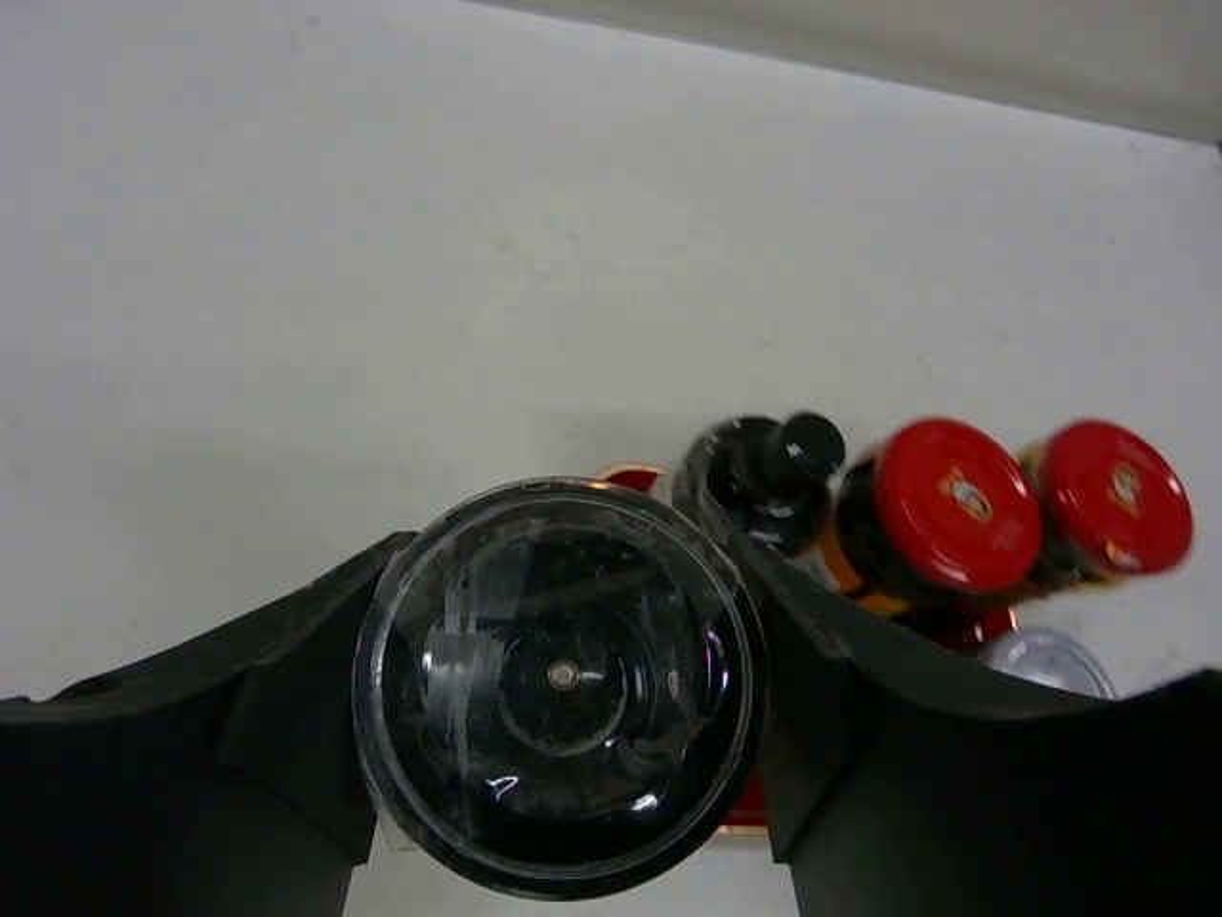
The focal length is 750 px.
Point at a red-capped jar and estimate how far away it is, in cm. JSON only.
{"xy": [1114, 497], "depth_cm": 28.4}
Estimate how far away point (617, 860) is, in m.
0.093
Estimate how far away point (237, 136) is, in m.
0.419
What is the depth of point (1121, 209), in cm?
60.6
